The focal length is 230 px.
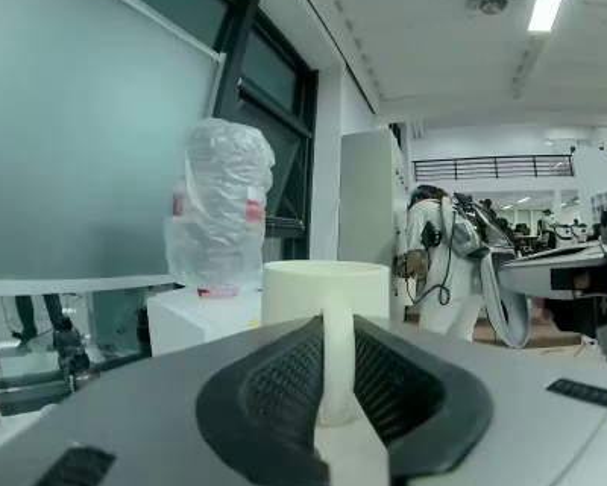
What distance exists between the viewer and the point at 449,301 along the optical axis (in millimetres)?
1057

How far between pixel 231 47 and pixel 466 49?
227.4 cm

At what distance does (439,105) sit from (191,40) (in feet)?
9.51

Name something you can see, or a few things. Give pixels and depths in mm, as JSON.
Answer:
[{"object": "handle", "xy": [336, 365], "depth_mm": 107}, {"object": "dispenser", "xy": [196, 321], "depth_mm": 493}]

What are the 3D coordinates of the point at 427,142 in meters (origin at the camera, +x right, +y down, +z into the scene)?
(4.181, -3.340, 6.549)

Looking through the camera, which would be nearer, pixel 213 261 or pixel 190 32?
pixel 213 261

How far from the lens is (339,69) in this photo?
5.715 feet

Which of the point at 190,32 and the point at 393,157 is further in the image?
the point at 393,157

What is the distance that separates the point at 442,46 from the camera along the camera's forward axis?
4.947 ft

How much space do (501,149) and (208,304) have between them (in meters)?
8.50

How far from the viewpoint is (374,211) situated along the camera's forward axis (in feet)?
5.27

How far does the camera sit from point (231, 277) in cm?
56.5

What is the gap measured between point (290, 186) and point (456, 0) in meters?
2.17

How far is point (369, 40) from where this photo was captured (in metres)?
1.65

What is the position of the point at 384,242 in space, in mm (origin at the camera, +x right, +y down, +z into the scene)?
(575, 5, 1575)

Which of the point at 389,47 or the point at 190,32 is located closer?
the point at 190,32

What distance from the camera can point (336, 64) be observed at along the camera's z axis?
173.7 centimetres

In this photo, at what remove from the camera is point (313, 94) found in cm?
184.6
